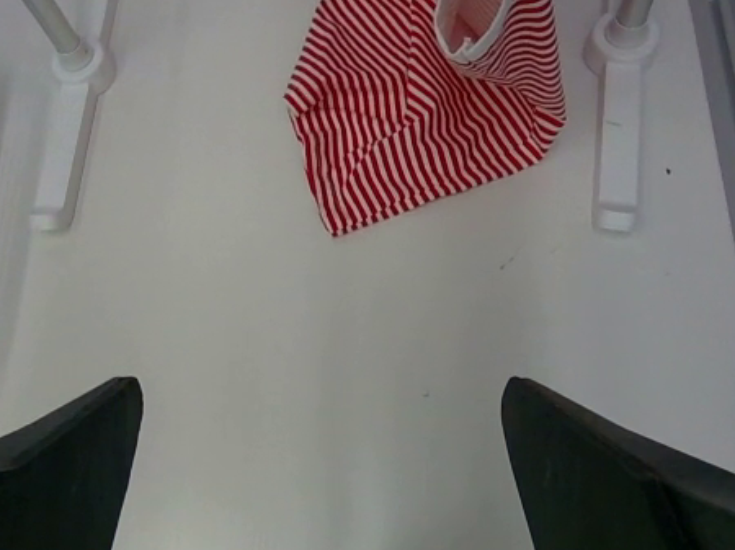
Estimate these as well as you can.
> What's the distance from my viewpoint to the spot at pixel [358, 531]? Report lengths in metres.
Around 0.457 metres.
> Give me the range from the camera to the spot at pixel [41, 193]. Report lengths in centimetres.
The camera is 57.1 centimetres from the spot at pixel [41, 193].
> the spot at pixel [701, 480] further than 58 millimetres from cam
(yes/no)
yes
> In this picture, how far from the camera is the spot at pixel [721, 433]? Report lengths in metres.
Close to 0.464 metres.
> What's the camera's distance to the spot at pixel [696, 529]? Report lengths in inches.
It's roughly 2.9 inches from the lens.
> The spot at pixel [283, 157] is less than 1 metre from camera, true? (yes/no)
yes
